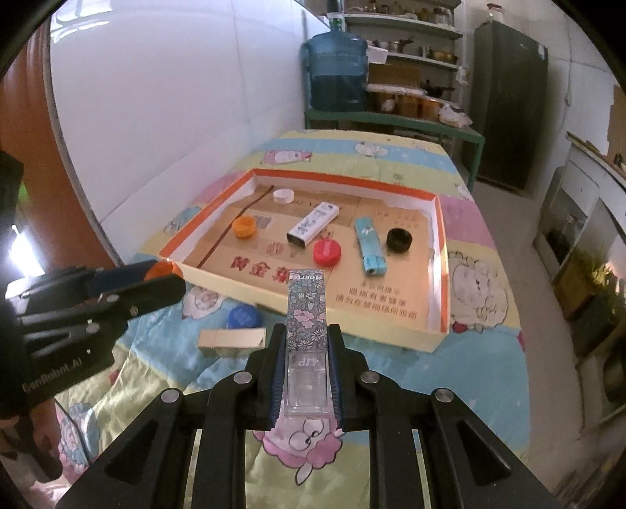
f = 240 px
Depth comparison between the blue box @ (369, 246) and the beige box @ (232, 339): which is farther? the blue box
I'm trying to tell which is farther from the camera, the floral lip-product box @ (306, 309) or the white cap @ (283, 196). the white cap
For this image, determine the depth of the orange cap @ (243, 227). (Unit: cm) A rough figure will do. approx. 29 cm
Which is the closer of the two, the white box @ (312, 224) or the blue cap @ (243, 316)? the blue cap
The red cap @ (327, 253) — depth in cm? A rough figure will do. approx. 25 cm
